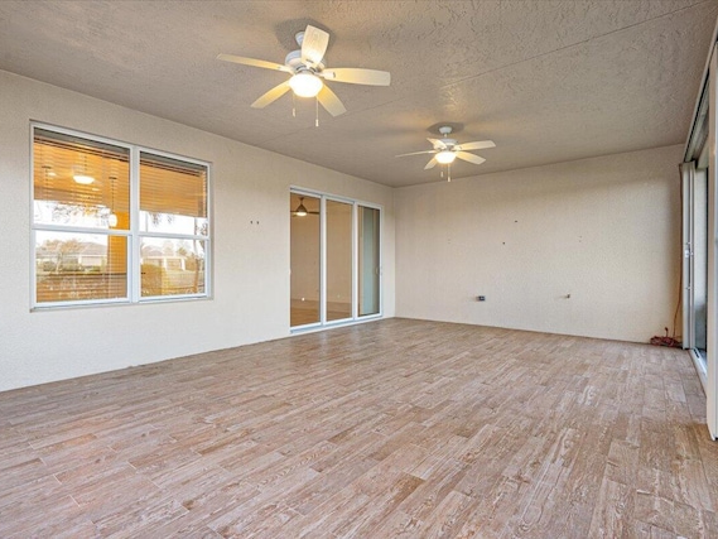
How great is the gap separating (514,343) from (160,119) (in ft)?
17.9

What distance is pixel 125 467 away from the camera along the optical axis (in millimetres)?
2199

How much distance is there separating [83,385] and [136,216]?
6.19ft

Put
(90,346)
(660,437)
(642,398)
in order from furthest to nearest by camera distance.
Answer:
(90,346) → (642,398) → (660,437)

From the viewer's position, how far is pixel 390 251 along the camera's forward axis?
27.2 feet

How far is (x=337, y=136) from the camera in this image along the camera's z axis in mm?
5079

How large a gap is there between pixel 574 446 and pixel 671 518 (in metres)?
0.70

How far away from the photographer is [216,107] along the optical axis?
4.18 m

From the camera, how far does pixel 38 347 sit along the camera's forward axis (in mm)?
3679

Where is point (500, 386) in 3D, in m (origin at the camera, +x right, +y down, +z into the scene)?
(1.33, 1.10, 3.58)

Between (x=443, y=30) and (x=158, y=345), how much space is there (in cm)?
433

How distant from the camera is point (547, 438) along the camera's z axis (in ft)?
8.29

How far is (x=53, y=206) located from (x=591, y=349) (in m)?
6.55

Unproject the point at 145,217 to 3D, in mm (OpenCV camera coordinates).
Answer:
(-2507, -610, 4556)

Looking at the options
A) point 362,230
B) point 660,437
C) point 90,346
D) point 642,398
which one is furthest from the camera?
point 362,230

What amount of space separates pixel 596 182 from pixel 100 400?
6.85 m

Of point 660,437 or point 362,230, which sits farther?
point 362,230

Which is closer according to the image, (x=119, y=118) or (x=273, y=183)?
(x=119, y=118)

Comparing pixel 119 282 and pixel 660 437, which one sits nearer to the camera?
pixel 660 437

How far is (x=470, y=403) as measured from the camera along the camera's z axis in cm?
316

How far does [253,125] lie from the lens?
4.69m

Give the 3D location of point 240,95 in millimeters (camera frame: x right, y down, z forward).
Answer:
(-1180, -1739, 3847)

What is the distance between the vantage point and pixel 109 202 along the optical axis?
425cm
